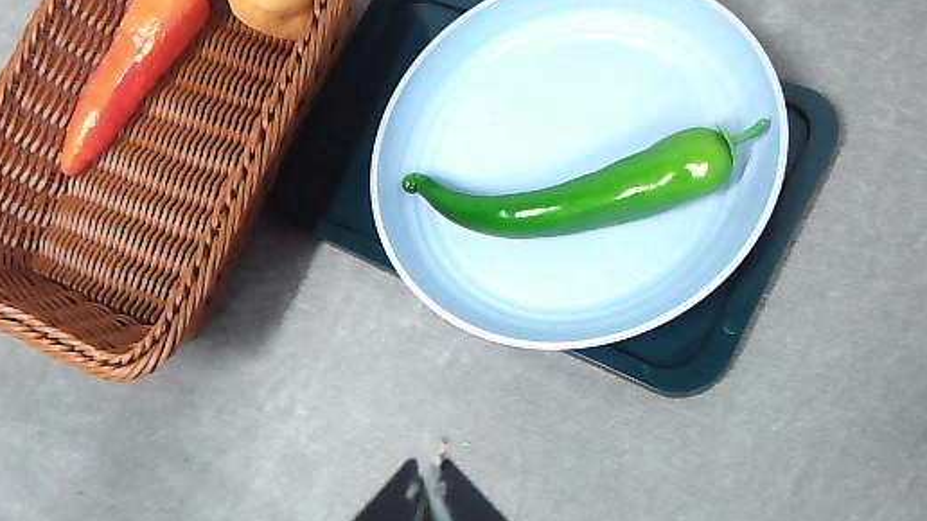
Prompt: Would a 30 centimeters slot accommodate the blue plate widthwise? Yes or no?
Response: Yes.

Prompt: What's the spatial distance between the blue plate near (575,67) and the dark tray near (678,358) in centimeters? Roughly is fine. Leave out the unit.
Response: 16

